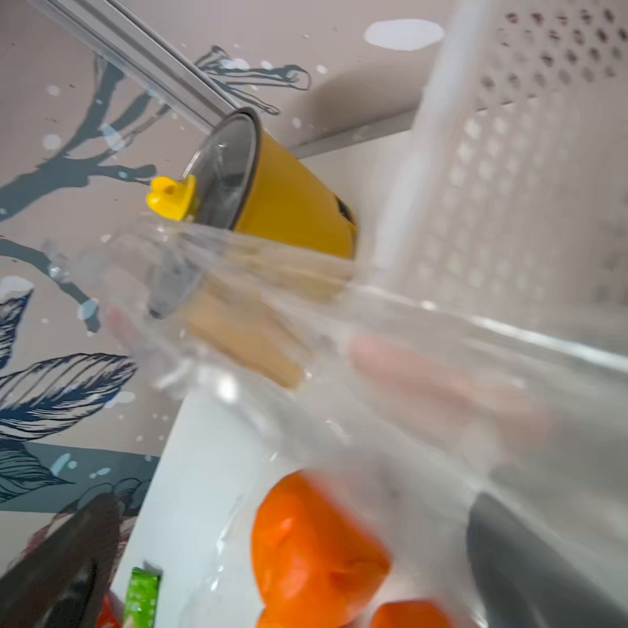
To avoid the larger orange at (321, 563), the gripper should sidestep left.
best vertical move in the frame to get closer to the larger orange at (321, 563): down
